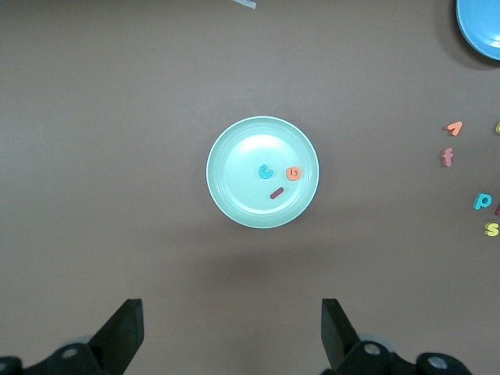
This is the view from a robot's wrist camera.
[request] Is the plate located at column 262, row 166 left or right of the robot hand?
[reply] Right, I think.
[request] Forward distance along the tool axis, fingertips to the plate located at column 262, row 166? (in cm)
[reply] I'd say 39.1 centimeters.
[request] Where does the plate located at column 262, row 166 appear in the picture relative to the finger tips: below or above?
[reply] In the picture, the plate located at column 262, row 166 is above the finger tips.
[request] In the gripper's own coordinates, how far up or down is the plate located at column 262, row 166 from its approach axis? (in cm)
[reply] Should be 7.3 centimeters up.
